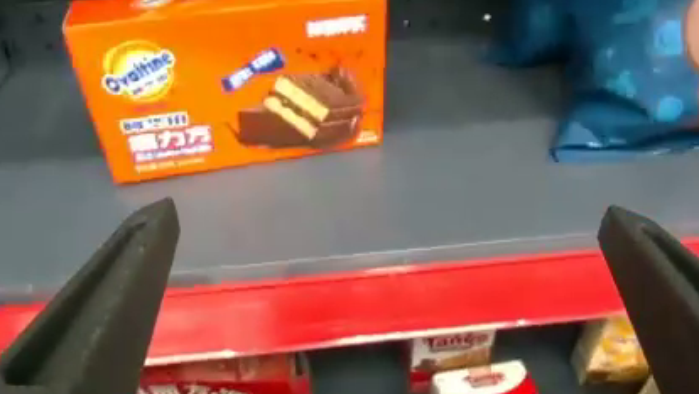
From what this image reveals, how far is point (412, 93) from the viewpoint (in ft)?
1.500

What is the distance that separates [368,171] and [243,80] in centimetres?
9.9

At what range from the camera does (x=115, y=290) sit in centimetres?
9.2

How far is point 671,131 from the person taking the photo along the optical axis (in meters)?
0.350

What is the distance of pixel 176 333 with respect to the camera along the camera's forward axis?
0.948ft

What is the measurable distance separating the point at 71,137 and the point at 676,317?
0.410m

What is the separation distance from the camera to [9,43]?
1.605 feet

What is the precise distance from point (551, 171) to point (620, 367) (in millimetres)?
455

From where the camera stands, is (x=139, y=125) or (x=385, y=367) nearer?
(x=139, y=125)

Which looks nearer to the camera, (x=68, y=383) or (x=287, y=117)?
(x=68, y=383)

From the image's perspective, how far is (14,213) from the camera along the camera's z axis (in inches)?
13.19

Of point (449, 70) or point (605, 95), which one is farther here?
point (449, 70)

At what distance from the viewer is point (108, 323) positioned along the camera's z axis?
0.282ft

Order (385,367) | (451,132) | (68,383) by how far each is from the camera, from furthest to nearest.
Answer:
(385,367), (451,132), (68,383)

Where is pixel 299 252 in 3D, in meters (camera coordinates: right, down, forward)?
(-0.028, 0.031, 0.308)

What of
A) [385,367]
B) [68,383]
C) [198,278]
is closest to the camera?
[68,383]

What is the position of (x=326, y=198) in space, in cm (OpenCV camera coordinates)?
(-1.4, 0.1, 35.0)

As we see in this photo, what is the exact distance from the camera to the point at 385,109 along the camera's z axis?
0.440 meters

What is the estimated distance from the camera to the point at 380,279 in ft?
0.956

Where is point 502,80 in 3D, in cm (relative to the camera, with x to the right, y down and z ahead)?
(12.8, -9.7, 47.1)

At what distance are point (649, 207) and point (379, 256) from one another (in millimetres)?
164

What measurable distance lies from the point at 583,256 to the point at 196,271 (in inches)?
8.32

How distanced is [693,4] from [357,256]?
0.246 metres
